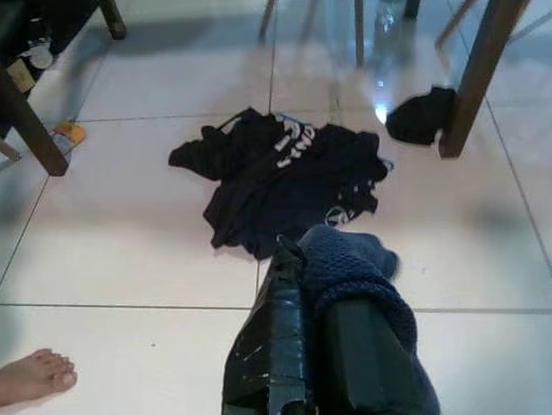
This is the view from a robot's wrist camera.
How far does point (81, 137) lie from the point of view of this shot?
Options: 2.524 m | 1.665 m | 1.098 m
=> 1.098 m
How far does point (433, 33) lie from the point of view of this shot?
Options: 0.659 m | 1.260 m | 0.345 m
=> 1.260 m
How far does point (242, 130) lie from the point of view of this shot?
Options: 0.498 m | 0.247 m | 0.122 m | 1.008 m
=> 1.008 m
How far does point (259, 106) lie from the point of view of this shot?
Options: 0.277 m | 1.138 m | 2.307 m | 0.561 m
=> 1.138 m
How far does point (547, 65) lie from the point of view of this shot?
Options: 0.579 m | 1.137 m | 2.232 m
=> 1.137 m
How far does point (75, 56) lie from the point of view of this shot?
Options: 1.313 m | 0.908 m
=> 1.313 m
